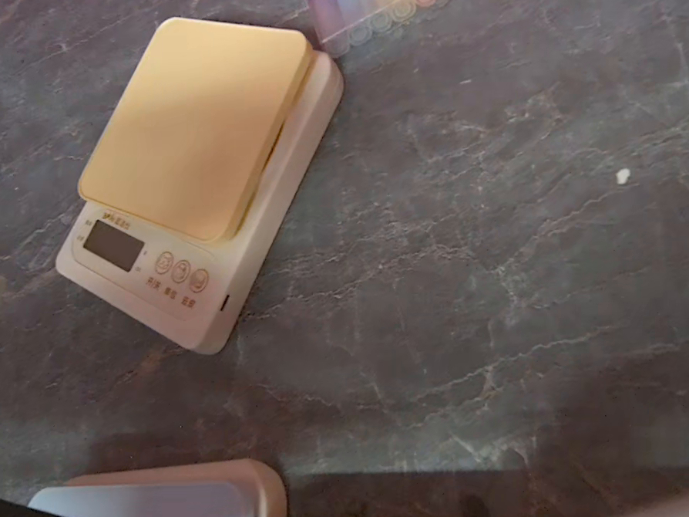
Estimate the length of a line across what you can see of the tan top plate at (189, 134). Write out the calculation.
Physical span ≈ 12.1 cm
Opposite edges: (151, 220), (237, 25)
Span in pixels = √((237 − 151)² + (220 − 25)²) = 213 px
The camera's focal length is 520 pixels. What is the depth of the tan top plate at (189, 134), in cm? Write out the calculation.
Distance from the camera = focal length × physical span / span in pixels = 520 × 12.1 / 213 = 29.5 cm
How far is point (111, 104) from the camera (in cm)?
39.2
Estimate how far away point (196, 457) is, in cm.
27.0
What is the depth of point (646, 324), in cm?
21.9
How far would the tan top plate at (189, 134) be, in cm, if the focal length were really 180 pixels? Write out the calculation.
Distance from the camera = focal length × physical span / span in pixels = 180 × 12.1 / 213 = 10.2 cm
